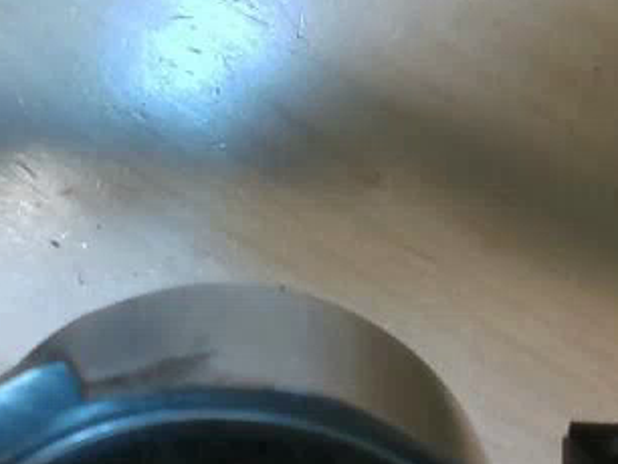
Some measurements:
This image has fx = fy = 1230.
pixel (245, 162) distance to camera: 0.259 meters
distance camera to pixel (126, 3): 0.253 meters
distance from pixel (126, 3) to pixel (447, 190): 0.077 meters
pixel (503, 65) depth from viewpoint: 0.252 meters
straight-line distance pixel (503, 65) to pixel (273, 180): 0.052 meters
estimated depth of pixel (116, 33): 0.255 meters
